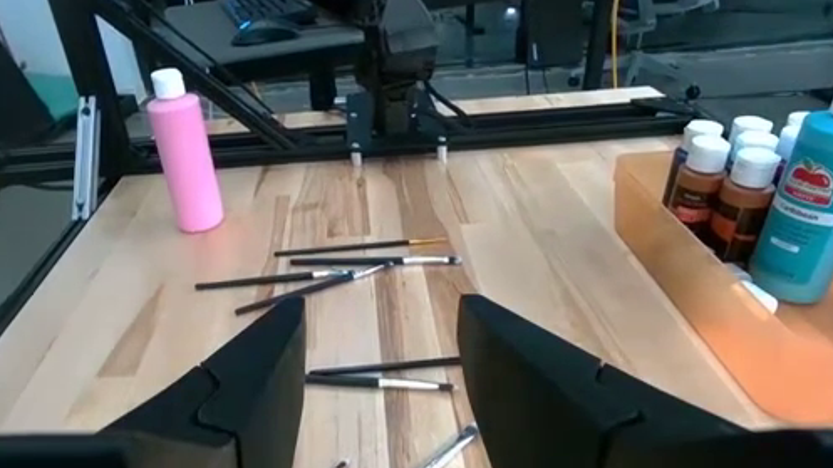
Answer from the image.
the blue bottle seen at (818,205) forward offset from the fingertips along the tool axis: 25.2 cm.
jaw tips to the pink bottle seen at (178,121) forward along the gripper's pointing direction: 41.0 cm.
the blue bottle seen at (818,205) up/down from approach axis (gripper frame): Down 6.4 cm.
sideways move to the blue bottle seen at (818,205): Right 31.6 cm.
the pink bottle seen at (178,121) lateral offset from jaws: Left 16.2 cm.
